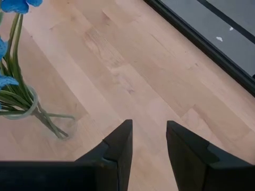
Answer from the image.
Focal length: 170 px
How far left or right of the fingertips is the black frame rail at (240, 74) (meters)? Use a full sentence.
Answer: Compared with the fingertips, the black frame rail at (240, 74) sits off to the side by 0.224 m to the right.
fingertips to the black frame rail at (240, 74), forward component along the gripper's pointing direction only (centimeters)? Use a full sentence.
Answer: Projected onto the approach axis, the distance from the fingertips to the black frame rail at (240, 74) comes to 27.8 cm.
